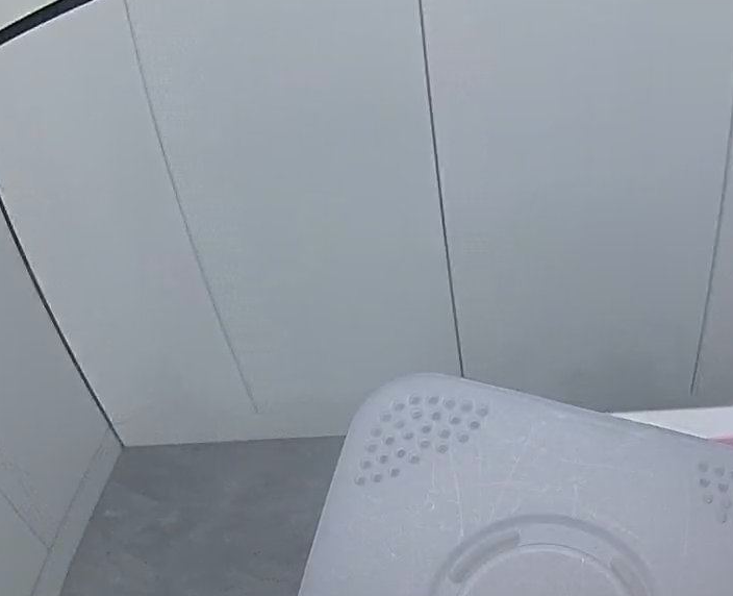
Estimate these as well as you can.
[request] Tell me the distance from the camera to the spot at (577, 255). (Unit: millimeters) A rough figure will do. Reply in plain English.
[reply] 1053 mm, roughly.
[request] Tell me the distance from the camera to the spot at (362, 362). (Unit: millimeters) A rough figure will do. Reply in plain English.
[reply] 1270 mm, roughly.
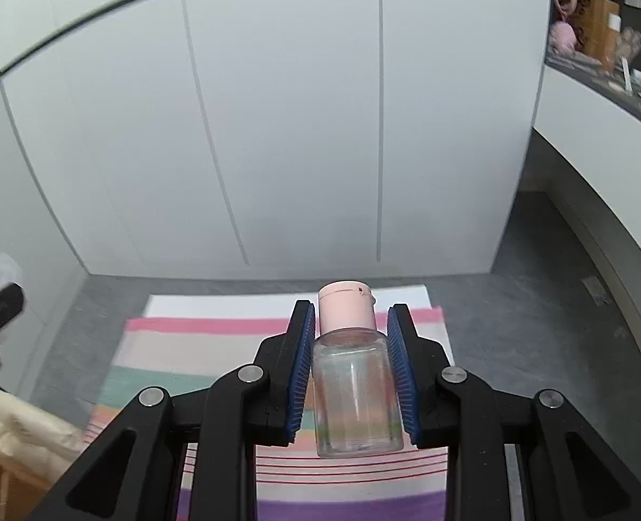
[request] Tell me the distance from the camera to the spot at (163, 132). (Unit: millimeters) A rough figure will do. Reply in plain English.
[reply] 811 mm, roughly.
[request] Tell me the distance from the camera to the spot at (372, 209). (Unit: millimeters) A rough figure will do. Reply in plain English.
[reply] 966 mm, roughly.
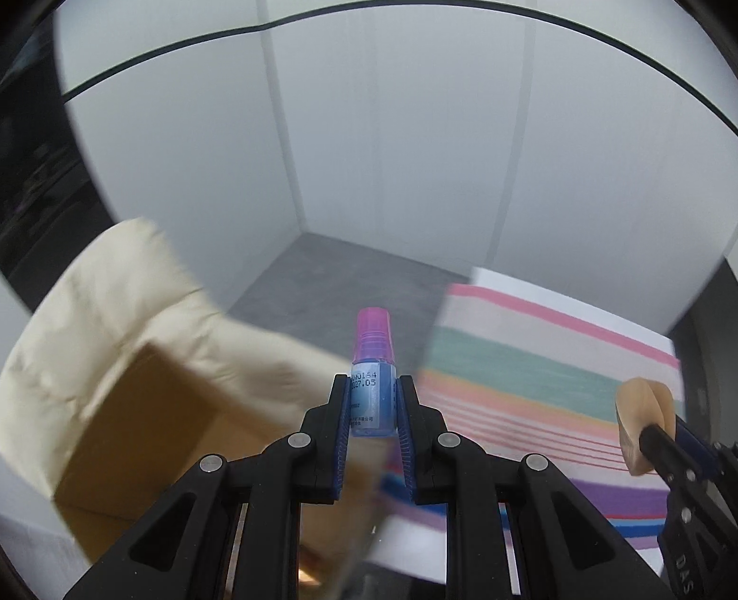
[request] Tell me the distance from the camera to the spot at (310, 163). (Unit: millimeters) A rough figure will do. Reply in plain English.
[reply] 1104 mm, roughly.
[request] Tell me the distance from the camera to the spot at (324, 241). (Unit: millimeters) A rough figure will do. Reply in plain English.
[reply] 1357 mm, roughly.
